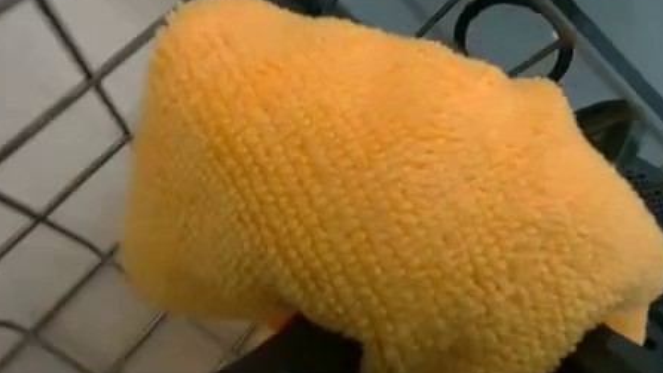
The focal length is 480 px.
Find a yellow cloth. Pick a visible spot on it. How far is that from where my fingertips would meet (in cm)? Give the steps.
Where the fingertips would meet: pixel (436, 282), depth ≈ 10.9 cm
Yellow cloth: pixel (378, 190), depth ≈ 7.2 cm
Forward = object depth - fingertip depth = 7.2 - 10.9 = -3.7 cm
Right of the fingertips ≈ -1.2 cm
Down from the fingertips ≈ -2.0 cm
Distance = √(forward² + right² + down²) = √((-3.7)² + (-1.2)² + (-2.0)²) = 4.4 cm
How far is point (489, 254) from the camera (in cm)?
7.1
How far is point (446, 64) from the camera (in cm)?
8.6
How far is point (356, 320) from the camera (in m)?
0.071
